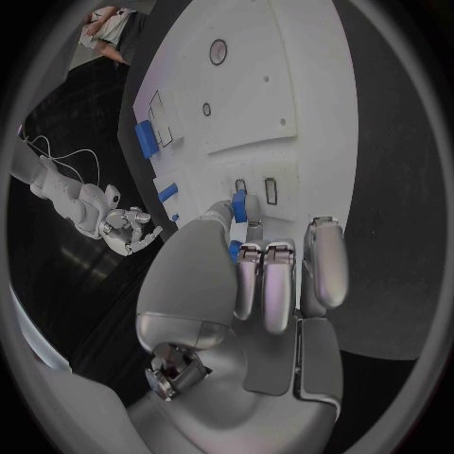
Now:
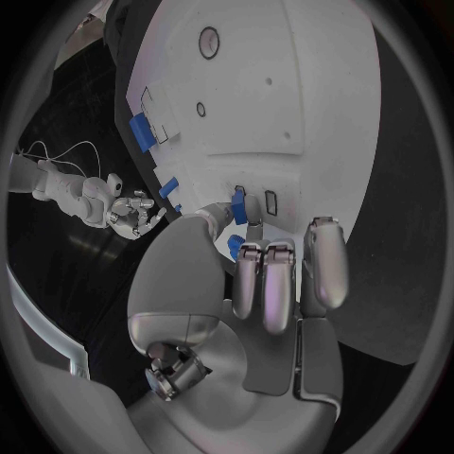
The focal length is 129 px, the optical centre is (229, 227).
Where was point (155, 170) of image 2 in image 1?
[154, 180]
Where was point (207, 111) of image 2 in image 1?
[212, 110]
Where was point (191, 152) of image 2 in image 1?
[193, 155]
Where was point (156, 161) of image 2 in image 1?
[156, 171]
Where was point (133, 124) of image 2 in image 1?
[138, 129]
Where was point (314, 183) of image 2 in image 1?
[309, 164]
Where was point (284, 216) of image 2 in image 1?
[284, 202]
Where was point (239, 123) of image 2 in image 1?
[241, 117]
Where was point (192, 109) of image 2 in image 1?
[198, 111]
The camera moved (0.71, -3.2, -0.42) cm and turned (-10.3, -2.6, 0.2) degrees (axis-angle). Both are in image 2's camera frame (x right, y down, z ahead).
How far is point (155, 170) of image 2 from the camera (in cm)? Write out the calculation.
In image 1: (154, 180)
Lens distortion: too large to triangulate
Estimated depth ≈ 27.4 cm
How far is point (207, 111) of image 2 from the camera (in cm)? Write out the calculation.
In image 1: (212, 110)
Lens distortion: small
Corrected for the turn = (212, 110) rotated by (10.3, 2.6, -0.2) degrees = (214, 60)
Shift in y = 60 - 111 = -51 px
Pixels from centre = 60 - 227 = -167 px
Depth = (focal length · move down - pixels from centre · move ahead) / shift = (129 · (-3.2) - (-167) · (-0.42)) / (-51) = (-412.8 - 70.14) / (-51) = -482.94 / (-51) = 9.5 cm
